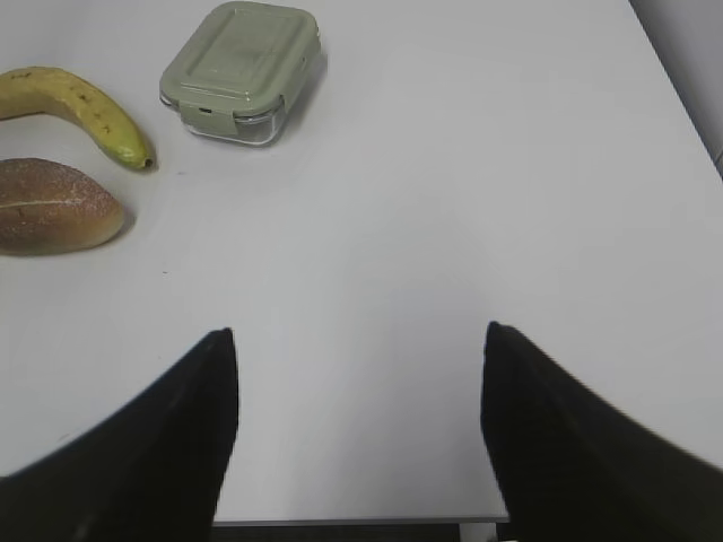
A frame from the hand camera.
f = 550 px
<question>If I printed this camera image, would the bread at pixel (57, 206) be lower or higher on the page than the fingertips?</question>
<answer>higher</answer>
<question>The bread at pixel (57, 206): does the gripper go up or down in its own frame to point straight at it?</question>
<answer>down</answer>
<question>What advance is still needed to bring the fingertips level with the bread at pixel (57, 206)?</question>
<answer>26.4 cm</answer>
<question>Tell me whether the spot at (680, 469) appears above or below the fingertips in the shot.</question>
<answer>below</answer>
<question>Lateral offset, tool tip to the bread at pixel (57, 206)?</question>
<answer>left: 20.0 cm</answer>
